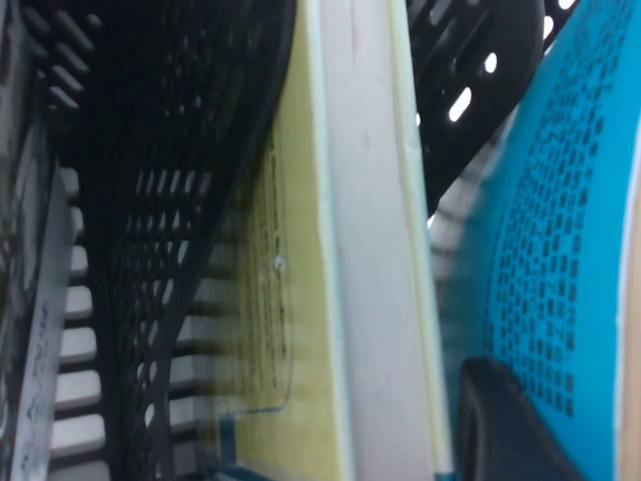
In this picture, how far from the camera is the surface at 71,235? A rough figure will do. The surface at 71,235 sits about 33 cm away.
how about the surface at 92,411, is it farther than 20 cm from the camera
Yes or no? yes
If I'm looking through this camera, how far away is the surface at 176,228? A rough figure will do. I'd say 21 cm.
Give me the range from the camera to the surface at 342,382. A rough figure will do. 10 cm from the camera.
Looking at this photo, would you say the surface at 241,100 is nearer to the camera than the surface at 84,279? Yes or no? yes
